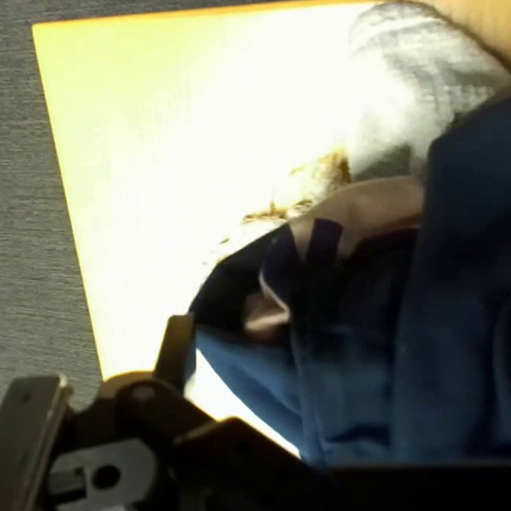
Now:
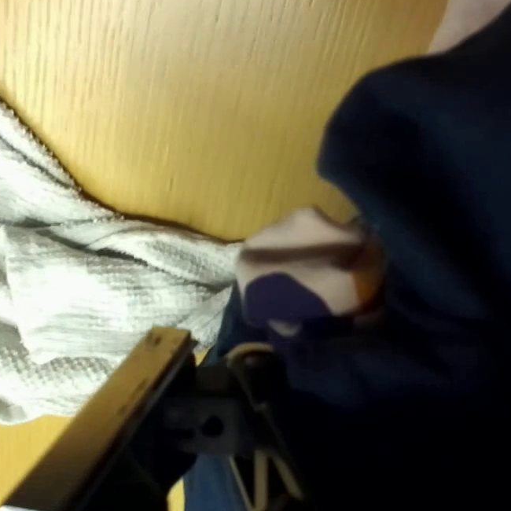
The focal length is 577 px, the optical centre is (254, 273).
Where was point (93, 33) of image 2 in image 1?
out of view
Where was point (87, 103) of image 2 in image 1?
out of view
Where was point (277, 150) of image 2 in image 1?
out of view
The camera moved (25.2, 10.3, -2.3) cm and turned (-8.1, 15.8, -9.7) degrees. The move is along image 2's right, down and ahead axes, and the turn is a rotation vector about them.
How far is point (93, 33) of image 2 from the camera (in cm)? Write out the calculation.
In image 1: out of view, so can't triangulate
Estimated depth ≈ 29.6 cm
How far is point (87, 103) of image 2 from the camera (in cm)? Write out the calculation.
In image 1: out of view, so can't triangulate
Estimated depth ≈ 31.5 cm
